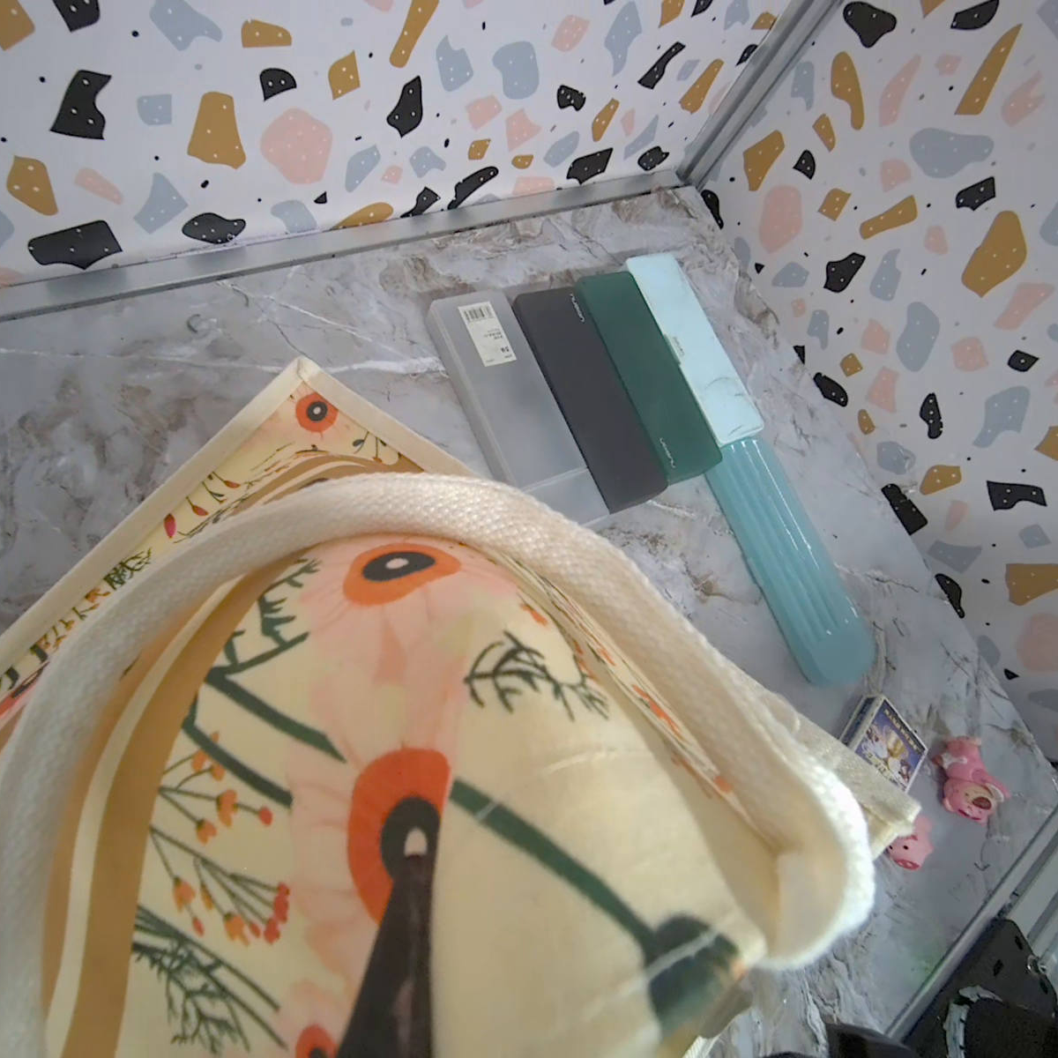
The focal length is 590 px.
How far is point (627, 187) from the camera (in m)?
0.67
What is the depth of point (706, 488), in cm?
55.5
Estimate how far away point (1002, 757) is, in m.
0.57
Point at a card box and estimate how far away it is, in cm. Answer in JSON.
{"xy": [881, 744], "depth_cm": 50.7}
